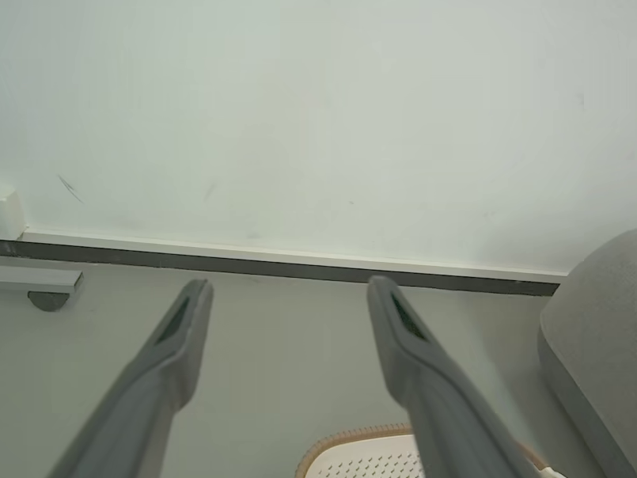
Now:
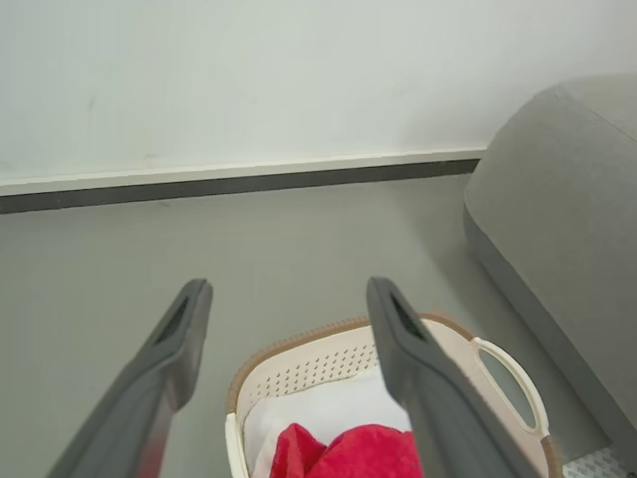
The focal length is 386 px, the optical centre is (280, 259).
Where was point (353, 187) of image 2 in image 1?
[426, 292]
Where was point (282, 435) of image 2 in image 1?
out of view
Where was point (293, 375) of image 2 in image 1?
[354, 469]
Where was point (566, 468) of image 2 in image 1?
out of view
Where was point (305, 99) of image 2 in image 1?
[392, 207]
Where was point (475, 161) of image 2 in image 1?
[554, 286]
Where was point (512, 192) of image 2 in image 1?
[593, 325]
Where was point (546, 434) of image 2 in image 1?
out of view
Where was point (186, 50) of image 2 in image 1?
[298, 156]
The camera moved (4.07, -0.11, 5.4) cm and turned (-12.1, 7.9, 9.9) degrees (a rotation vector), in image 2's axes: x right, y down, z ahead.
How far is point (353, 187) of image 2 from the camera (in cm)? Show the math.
In image 1: (426, 292)
Lens distortion: small
Corrected for the turn = (426, 292) rotated by (12.1, -7.9, -9.9) degrees = (366, 190)
Shift in x = 366 − 353 = 13 px
Pixels from centre = 366 − 280 = 86 px
Depth = (focal length × move right − pixels from centre × move ahead) ÷ shift = (386 × 4.07 − 86 × 5.4) ÷ 13 = (1571.02 − 464.4) ÷ 13 = 1106.62 ÷ 13 = 85.1 cm
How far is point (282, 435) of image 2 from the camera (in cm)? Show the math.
In image 1: out of view, so can't triangulate
Depth by eye ≈ 37.2 cm
